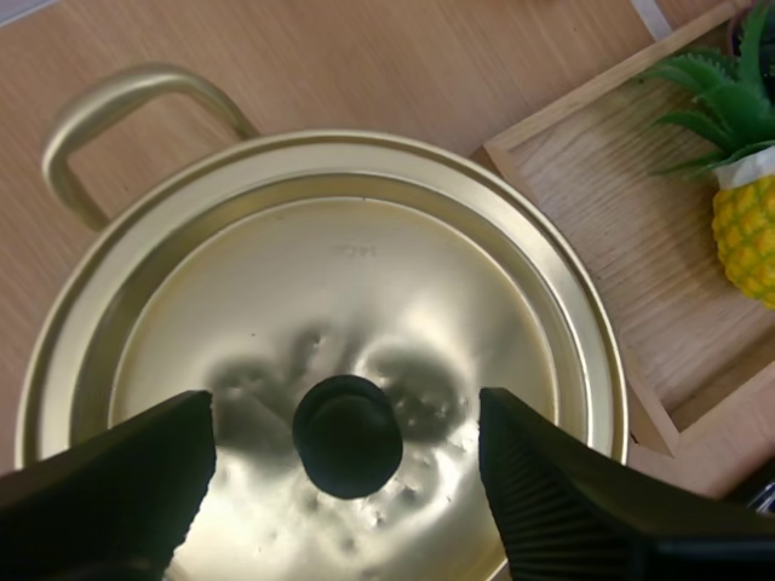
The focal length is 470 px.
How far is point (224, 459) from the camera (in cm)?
13.0
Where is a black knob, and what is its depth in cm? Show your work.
Location: (348, 433)
Endpoints: (324, 380), (371, 493)
Size in the image = √((371 - 324)² + (493 - 380)²) = 122 px
Physical size ≈ 3.1 cm
Distance from the camera = focal length × physical size / size in the image = 470 × 3.1 / 122 = 11.9 cm
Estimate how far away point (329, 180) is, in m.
0.141
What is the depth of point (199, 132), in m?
0.205
